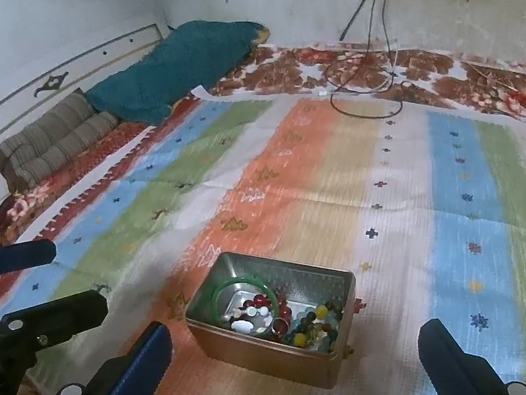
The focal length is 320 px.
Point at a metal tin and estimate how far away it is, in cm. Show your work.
Position in the image: (305, 285)
Edges: (256, 370), (281, 261)
Apparent size = sqrt((281 - 256)^2 + (370 - 261)^2) = 112 px
Real size: about 10.9 cm
Depth = focal length * real size / apparent size = 320 * 10.9 / 112 = 31.1 cm
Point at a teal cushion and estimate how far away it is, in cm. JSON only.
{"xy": [200, 50], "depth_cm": 89.0}
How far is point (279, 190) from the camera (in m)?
0.50
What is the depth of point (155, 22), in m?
1.03
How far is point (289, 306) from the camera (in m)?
0.35
